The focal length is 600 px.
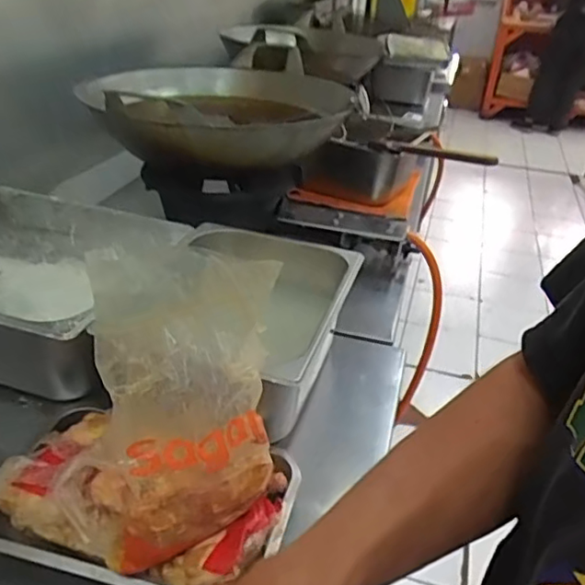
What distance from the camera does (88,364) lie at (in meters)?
0.771

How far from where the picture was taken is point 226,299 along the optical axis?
1.751 feet

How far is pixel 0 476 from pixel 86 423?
10.7cm

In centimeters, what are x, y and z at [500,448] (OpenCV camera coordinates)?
(12.1, 9.1, 34.8)

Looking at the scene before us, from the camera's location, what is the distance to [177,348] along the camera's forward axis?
51.2 centimetres

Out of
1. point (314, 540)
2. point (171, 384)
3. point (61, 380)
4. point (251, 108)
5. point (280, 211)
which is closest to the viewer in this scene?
point (314, 540)

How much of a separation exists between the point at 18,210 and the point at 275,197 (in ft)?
1.530

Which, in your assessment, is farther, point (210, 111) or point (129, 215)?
point (210, 111)

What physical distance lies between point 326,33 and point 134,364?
6.063 feet

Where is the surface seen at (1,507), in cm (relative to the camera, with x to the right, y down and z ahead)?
(-29.2, 21.5, 60.0)

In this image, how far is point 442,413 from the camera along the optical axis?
0.393 meters

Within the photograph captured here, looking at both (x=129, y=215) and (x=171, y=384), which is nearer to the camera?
(x=171, y=384)

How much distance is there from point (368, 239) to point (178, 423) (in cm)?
73.0

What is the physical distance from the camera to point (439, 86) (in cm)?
248.8

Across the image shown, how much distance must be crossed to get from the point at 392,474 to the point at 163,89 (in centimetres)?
119.0

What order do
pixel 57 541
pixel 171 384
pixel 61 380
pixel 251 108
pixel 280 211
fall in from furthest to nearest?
pixel 251 108 > pixel 280 211 > pixel 61 380 > pixel 57 541 > pixel 171 384

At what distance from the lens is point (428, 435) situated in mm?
376

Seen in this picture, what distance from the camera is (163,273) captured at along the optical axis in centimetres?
49.9

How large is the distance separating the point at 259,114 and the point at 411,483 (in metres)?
1.107

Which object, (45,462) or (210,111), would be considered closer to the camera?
(45,462)

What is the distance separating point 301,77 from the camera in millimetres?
1329

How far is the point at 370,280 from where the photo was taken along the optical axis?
3.666 ft

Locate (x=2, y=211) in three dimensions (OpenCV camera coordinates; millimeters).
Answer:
(-520, -146, 1073)
